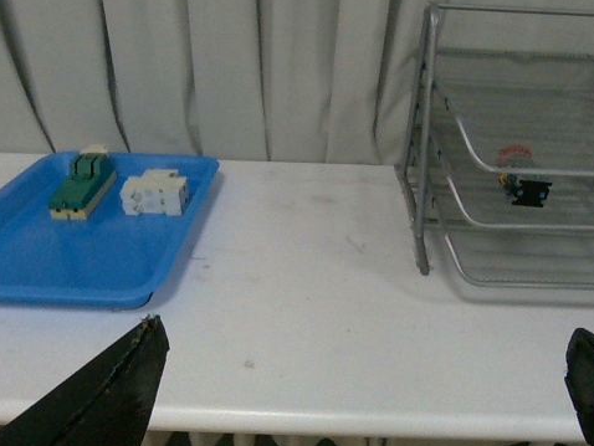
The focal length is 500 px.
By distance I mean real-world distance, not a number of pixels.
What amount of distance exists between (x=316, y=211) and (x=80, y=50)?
392 millimetres

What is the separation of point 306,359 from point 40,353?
235mm

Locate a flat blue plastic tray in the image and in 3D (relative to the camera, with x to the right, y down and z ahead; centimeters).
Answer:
(29, 256), at (-30.2, 3.8, 56.8)

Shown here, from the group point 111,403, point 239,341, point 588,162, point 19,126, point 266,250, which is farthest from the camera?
point 19,126

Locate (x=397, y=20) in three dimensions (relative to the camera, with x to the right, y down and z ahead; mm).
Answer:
(131, -264, 638)

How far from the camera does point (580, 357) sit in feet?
0.304

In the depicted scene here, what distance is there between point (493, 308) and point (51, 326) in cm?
43.1

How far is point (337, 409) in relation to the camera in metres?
0.392

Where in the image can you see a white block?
(157, 191)

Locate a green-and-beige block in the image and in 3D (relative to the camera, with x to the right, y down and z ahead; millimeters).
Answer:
(82,183), at (-277, -52, 650)

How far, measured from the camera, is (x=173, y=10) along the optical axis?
0.642 metres

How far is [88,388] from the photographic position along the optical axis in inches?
3.07

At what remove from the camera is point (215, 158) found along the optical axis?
0.775 m

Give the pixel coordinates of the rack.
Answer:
[563, 188]

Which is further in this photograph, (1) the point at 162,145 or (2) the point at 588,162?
(1) the point at 162,145

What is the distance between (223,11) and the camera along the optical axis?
25.07 inches

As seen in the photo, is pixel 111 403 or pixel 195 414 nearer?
pixel 111 403

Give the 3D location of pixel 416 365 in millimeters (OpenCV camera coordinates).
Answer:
(105, 125, 430)

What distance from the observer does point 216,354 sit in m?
0.441

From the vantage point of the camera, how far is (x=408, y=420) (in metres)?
0.383

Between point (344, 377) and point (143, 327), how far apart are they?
1.156ft
